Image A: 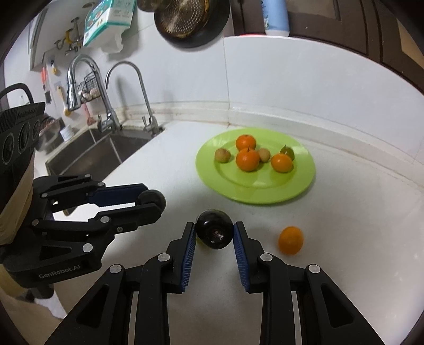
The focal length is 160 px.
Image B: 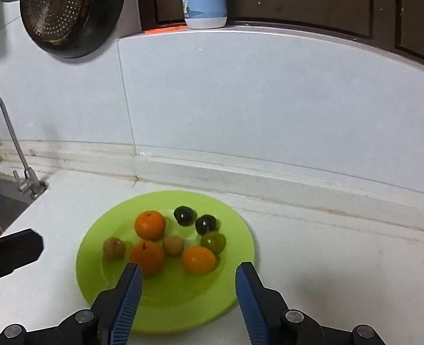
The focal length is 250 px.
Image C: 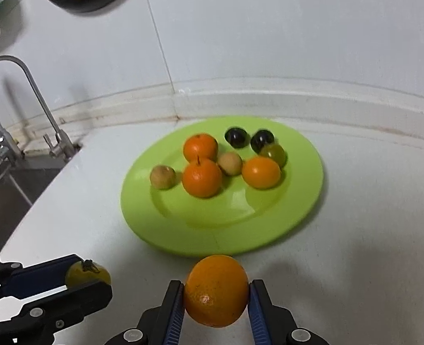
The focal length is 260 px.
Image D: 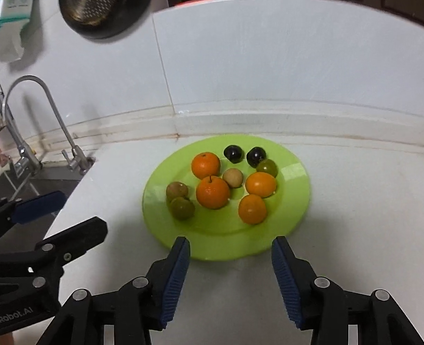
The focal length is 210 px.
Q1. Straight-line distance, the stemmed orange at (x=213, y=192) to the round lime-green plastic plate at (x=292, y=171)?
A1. 112 millimetres

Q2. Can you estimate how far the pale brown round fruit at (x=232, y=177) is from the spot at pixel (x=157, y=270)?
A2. 195 millimetres

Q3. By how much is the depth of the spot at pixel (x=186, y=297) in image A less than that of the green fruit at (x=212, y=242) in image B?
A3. 140 millimetres

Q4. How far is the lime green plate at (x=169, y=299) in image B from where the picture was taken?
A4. 244 millimetres

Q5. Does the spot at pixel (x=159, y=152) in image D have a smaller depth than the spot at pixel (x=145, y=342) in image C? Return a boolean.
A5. False

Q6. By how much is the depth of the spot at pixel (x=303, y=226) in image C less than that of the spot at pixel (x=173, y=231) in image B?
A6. 113 millimetres

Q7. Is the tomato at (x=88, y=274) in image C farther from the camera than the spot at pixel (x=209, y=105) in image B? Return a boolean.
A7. False

